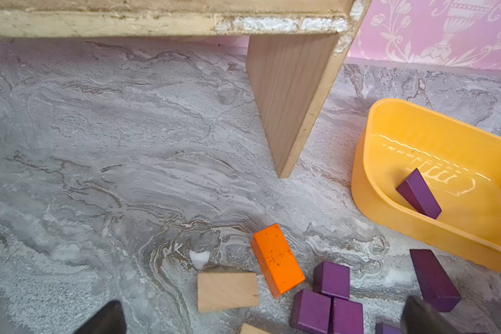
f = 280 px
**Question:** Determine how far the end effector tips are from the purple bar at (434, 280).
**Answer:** 30.0 cm.

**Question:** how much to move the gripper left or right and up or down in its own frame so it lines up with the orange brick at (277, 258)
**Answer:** Right 1.3 cm, down 13.0 cm.

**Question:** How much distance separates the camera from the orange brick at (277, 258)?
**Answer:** 28.3 cm.

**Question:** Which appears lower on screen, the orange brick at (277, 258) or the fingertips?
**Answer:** The fingertips.

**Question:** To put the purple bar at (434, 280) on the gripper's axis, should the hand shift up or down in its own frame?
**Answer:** Down.

